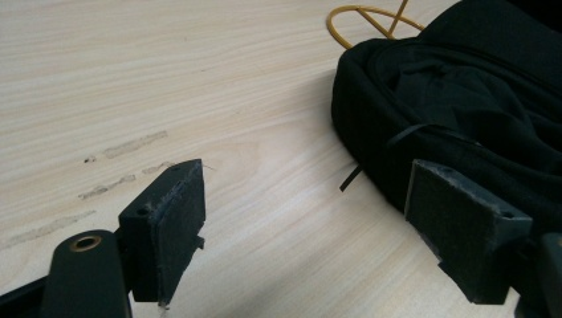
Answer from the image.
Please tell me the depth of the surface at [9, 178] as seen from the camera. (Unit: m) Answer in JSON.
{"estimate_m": 0.157}
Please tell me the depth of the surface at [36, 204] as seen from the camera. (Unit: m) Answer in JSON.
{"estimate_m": 0.150}
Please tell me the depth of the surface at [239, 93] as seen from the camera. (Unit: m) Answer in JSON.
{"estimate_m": 0.239}
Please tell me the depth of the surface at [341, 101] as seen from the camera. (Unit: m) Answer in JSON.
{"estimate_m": 0.214}
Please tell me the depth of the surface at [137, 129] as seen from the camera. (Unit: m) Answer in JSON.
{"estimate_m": 0.195}
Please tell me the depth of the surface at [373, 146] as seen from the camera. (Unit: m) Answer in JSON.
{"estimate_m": 0.191}
